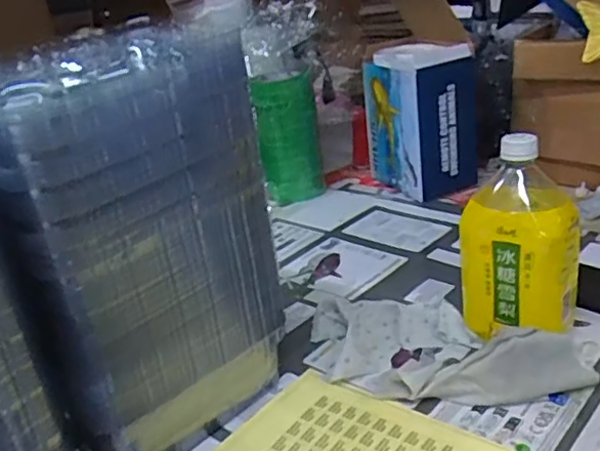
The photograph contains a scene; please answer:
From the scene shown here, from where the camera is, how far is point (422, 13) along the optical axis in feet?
2.98

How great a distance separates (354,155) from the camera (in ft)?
3.78

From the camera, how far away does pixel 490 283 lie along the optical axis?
57.3 centimetres

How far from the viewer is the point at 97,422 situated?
462 millimetres

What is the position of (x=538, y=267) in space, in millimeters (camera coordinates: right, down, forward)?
(208, 36, 542)

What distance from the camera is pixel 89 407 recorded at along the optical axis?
456 millimetres

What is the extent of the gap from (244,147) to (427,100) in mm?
497

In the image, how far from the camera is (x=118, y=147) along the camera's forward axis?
0.41 m

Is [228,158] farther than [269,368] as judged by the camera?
No

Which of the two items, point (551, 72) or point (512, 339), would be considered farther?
point (551, 72)

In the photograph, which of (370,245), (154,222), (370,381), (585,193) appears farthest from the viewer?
(585,193)

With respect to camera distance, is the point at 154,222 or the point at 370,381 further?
the point at 370,381

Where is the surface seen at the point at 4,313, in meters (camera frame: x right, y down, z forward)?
(-0.188, 0.056, 0.396)

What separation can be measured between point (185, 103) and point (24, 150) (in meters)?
0.12

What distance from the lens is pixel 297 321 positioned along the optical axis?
69.4cm

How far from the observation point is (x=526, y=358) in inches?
21.29

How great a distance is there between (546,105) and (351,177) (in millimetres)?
344

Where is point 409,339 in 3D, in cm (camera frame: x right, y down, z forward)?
(11.0, 11.5, 62.8)

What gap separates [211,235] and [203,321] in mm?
70

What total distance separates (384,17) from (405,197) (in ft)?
1.61

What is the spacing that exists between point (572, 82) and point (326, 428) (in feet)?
2.07

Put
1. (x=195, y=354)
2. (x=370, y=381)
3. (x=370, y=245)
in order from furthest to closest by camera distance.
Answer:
(x=370, y=245)
(x=370, y=381)
(x=195, y=354)

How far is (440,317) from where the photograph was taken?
0.64 meters
